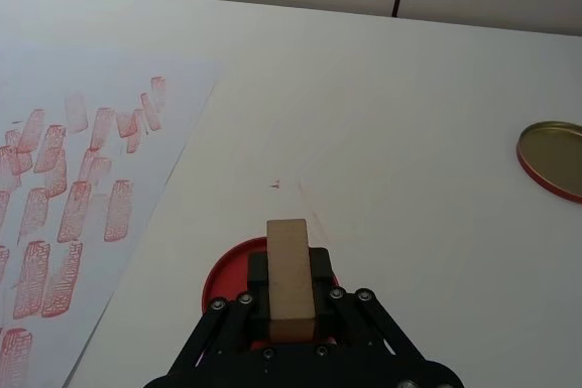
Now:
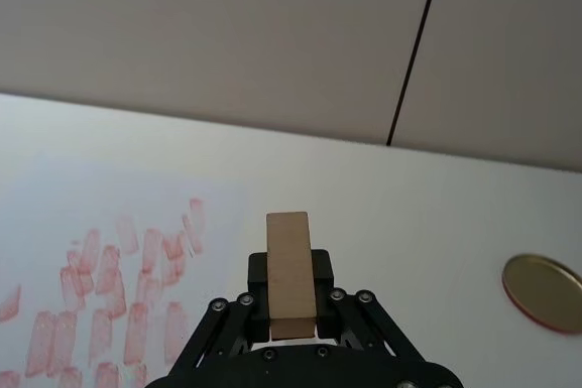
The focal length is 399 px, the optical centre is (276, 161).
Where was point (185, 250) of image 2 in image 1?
[140, 128]
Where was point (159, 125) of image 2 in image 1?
[121, 5]
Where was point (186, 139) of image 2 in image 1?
[149, 18]
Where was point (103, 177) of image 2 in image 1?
[53, 59]
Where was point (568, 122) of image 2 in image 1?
out of view
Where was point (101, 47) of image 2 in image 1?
out of view
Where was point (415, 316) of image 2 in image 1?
[406, 190]
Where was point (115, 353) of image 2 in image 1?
[49, 231]
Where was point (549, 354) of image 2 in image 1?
[568, 226]
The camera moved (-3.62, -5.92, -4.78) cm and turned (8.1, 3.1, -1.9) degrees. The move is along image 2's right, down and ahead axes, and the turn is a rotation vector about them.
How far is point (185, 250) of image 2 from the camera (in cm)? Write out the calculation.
In image 1: (140, 128)
Lens distortion: small
With the camera's turn undone = (140, 128) rotated by (-8.1, -3.1, 1.9) degrees = (116, 179)
Disparity in y = 179 − 250 = -71 px
Pixels from centre = 179 − 161 = 18 px
Depth = (focal length × move down − pixels from centre × move ahead) ÷ disparity = (399 × (-5.92) − 18 × (-4.78)) ÷ (-71) = (-2362.08 − (-86.04)) ÷ (-71) = -2276.04 ÷ (-71) = 32.1 cm
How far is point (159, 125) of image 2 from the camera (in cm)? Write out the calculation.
In image 1: (121, 5)
Lens distortion: small
With the camera's turn undone = (121, 5) rotated by (-8.1, -3.1, 1.9) degrees = (107, 59)
Disparity in y = 59 − 125 = -66 px
Pixels from centre = 59 − 161 = -102 px
Depth = (focal length × move down − pixels from centre × move ahead) ÷ disparity = (399 × (-5.92) − (-102) × (-4.78)) ÷ (-66) = (-2362.08 − 487.56) ÷ (-66) = -2849.64 ÷ (-66) = 43.2 cm
